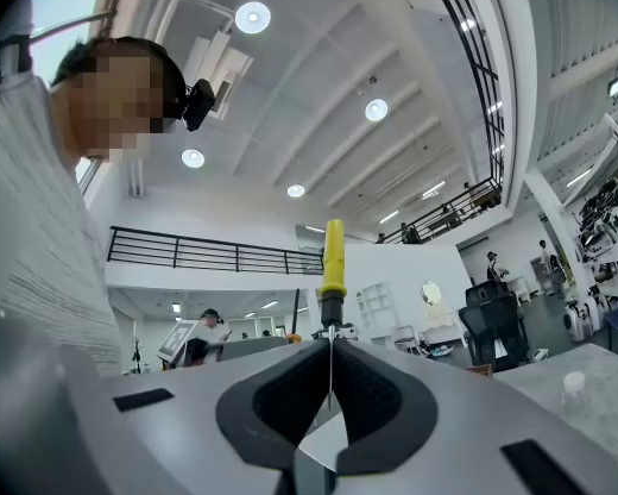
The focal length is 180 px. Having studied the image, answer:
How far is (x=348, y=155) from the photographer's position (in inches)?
229.57

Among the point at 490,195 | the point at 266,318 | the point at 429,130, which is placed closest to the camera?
the point at 490,195

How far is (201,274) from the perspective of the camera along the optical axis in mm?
4125

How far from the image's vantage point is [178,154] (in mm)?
4397

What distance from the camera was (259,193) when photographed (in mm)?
6148

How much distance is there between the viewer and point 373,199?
7487 mm

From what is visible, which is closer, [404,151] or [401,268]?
[401,268]

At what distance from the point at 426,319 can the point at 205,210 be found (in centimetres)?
649.2

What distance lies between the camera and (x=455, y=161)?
5.80m

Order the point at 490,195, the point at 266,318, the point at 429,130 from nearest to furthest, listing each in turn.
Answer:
the point at 490,195
the point at 429,130
the point at 266,318

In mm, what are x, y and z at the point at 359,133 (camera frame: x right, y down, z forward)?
(1510, -3604, 4983)

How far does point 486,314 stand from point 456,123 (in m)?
5.60

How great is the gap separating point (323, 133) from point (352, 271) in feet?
14.48

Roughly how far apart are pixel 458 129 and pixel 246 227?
7199 millimetres

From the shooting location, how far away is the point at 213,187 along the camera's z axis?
5296mm

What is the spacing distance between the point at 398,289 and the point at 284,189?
17.573ft

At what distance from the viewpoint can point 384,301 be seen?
437.5cm

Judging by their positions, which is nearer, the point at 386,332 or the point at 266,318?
the point at 386,332

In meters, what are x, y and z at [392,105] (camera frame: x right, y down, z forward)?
(2.348, -4.253, 4.158)

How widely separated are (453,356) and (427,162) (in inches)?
268.86

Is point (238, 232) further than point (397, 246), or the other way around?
point (238, 232)

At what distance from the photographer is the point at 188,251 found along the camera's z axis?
4.20m

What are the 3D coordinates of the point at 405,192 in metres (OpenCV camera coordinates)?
(4.427, -2.608, 7.391)
